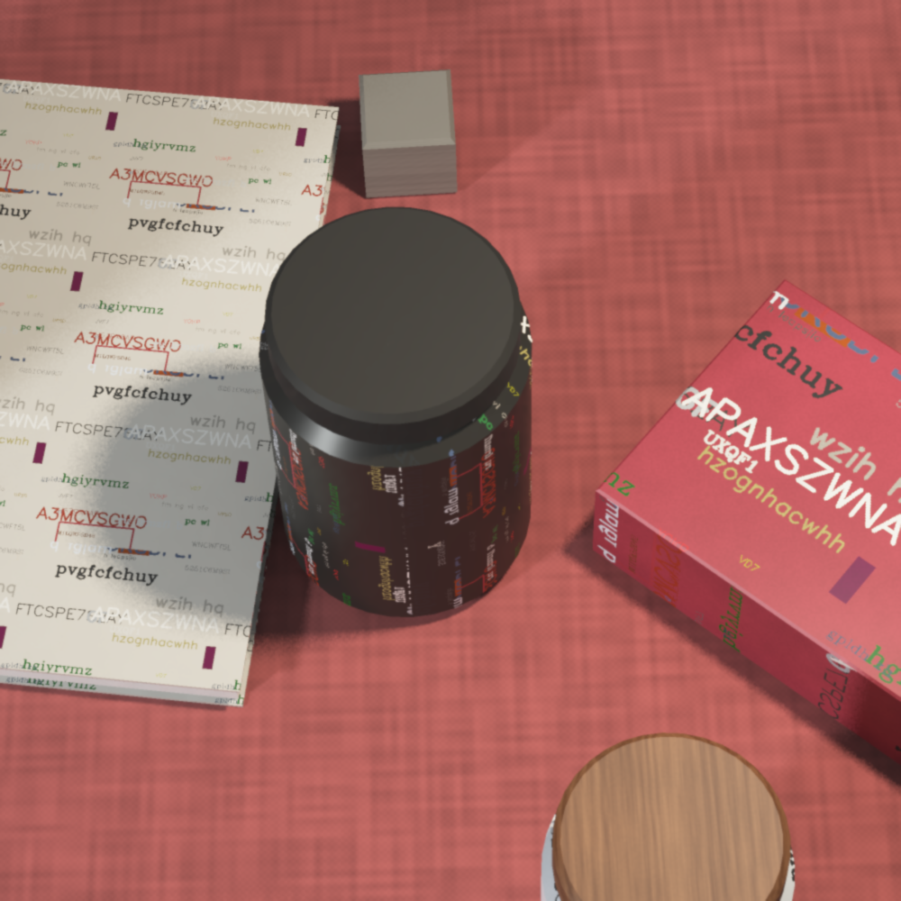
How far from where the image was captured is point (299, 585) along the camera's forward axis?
0.84m

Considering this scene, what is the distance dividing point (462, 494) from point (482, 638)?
7.4 cm

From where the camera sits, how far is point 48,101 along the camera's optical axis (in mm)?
921

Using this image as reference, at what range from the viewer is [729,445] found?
821 millimetres

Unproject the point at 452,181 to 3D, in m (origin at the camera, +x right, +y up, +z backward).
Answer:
(0.001, 0.086, -0.906)

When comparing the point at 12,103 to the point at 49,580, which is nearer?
the point at 49,580

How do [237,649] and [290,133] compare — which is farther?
[290,133]

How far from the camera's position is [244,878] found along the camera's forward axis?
2.622ft

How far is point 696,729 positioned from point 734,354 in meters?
0.11

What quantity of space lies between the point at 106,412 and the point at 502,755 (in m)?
0.16

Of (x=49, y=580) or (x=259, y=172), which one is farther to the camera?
(x=259, y=172)

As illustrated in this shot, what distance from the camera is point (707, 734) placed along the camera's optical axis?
81.8 centimetres

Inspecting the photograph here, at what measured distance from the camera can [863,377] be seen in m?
0.83

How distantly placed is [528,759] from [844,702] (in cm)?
9.2

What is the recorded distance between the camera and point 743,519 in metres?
0.81

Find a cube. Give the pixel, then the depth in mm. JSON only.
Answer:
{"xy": [408, 133], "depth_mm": 889}

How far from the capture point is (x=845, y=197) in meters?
0.91

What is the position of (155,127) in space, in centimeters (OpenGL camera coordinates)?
(-9.6, 10.5, -91.5)
